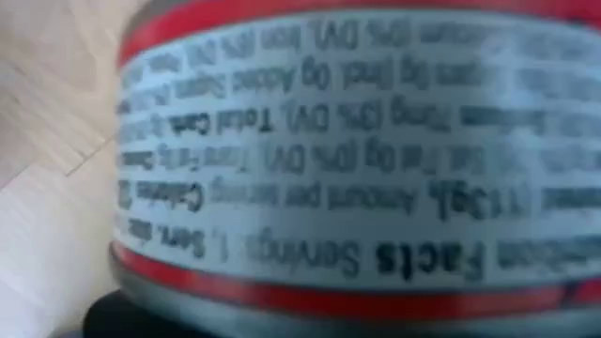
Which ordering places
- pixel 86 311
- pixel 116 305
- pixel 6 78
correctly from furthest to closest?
1. pixel 86 311
2. pixel 6 78
3. pixel 116 305

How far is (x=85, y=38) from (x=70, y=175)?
4.5 centimetres

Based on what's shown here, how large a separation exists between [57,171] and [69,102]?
0.079 ft

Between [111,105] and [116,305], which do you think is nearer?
[116,305]

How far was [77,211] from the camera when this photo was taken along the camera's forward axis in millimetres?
105

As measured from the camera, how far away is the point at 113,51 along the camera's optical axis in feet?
0.310

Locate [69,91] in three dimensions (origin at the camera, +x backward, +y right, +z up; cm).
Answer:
(-9.6, -7.5, 2.6)

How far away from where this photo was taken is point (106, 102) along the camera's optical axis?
9.8cm

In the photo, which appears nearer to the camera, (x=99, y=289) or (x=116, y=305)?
(x=116, y=305)

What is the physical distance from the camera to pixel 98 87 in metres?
0.097

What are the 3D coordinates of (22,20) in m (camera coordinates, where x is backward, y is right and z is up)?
(-0.091, -0.085, 0.046)

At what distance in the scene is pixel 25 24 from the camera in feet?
0.300

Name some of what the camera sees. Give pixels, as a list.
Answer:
- printed nutrition label (357, 161)

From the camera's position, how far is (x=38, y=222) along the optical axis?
0.105 m

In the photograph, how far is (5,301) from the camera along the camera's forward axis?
0.110 m

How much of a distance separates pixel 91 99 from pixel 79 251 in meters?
0.055

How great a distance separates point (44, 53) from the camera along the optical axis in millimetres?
94

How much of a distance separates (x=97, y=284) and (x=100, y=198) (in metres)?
0.034
